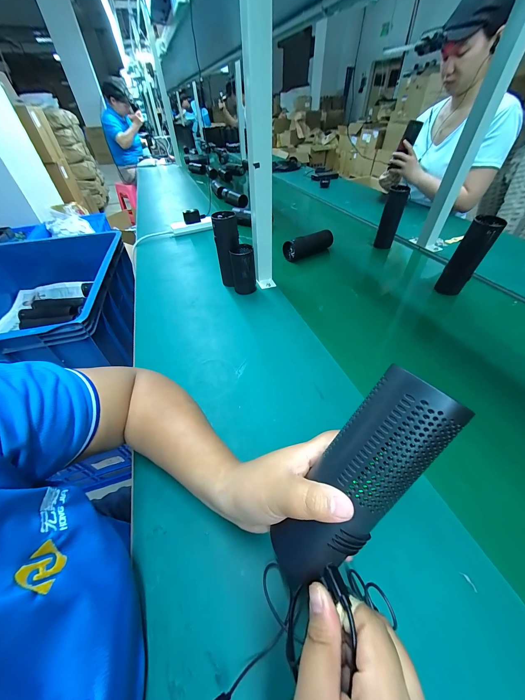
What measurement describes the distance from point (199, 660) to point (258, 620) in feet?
0.184

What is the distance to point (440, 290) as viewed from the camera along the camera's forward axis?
23.59 inches

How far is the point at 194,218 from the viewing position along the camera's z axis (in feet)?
2.867

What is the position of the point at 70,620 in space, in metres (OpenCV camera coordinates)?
(-0.126, 0.177, 0.161)

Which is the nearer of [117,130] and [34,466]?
[34,466]

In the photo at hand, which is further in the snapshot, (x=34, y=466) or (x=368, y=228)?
(x=368, y=228)

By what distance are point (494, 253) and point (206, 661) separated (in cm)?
100.2

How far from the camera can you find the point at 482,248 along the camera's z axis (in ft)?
1.640

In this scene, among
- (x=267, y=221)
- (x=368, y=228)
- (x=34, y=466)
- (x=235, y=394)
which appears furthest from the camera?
(x=368, y=228)

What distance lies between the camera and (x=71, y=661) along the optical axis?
15.5 centimetres

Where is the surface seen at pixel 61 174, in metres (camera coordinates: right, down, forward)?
(-1.525, -1.342, 1.842)

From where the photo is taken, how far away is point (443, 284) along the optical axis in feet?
1.929

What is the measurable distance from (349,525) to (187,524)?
20.3 centimetres

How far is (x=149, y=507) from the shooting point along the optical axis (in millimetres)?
288

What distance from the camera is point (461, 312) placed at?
593 millimetres

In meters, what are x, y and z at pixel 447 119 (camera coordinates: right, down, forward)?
(0.693, -0.869, 0.907)

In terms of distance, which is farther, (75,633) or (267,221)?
(267,221)

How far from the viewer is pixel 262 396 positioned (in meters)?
0.393

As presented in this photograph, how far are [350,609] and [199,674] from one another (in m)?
0.164

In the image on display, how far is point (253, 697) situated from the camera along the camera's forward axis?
0.197 metres

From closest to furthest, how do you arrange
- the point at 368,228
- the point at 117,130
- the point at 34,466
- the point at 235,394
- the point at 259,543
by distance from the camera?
the point at 34,466
the point at 259,543
the point at 235,394
the point at 368,228
the point at 117,130

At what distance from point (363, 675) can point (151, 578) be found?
21.9cm

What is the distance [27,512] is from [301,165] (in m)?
2.063
